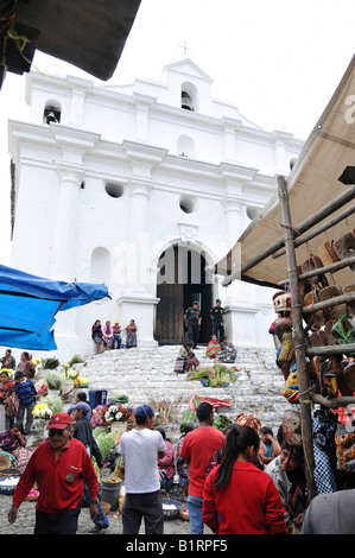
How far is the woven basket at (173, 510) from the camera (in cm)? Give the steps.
Opposite edges: (168, 498), (168, 520)
Physical size ≈ 26.7 cm
Size in the image = 520 - 498 = 22 px
Focal length ≈ 370 px
Depth = focal length * physical size / size in the image = 370 * 26.7 / 22 = 449.0 cm
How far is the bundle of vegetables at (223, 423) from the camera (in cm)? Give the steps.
Opposite edges: (227, 415), (218, 429)
Physical size ≈ 26.7 cm
Size in the image = sqrt((227 - 218)^2 + (429 - 415)^2) = 17 px
Depth = focal length * physical size / size in the image = 370 * 26.7 / 17 = 581.1 cm
